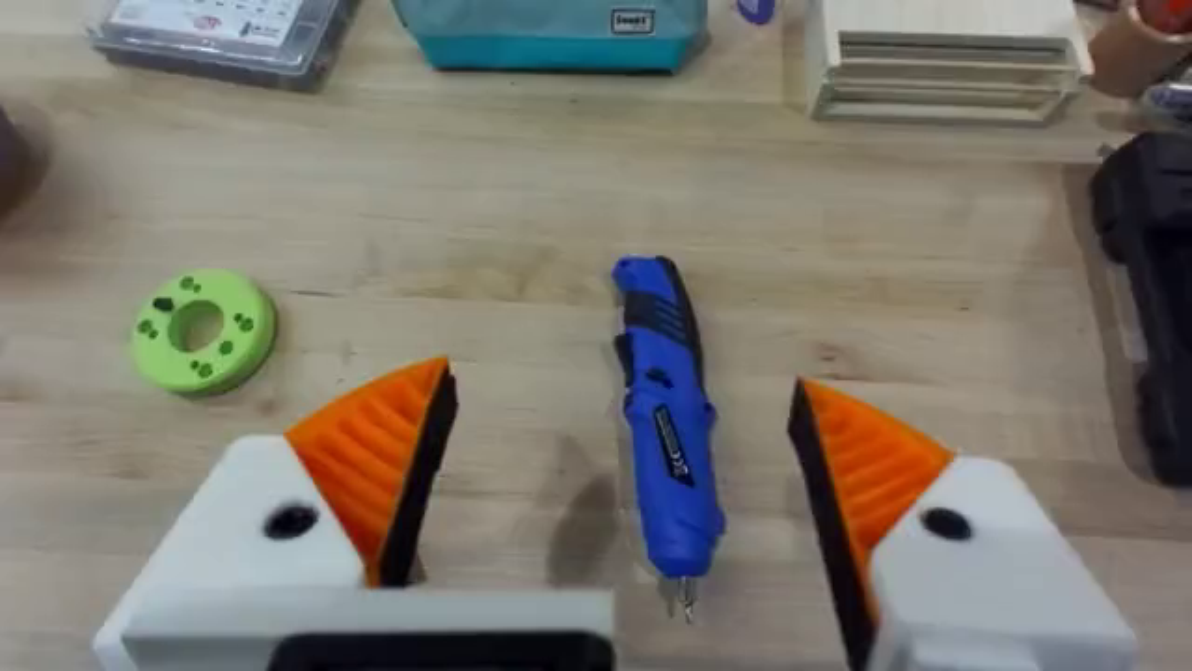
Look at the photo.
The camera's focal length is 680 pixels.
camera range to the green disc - 0.470 metres.
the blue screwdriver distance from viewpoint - 0.429 metres.
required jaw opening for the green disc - 0.094 metres.
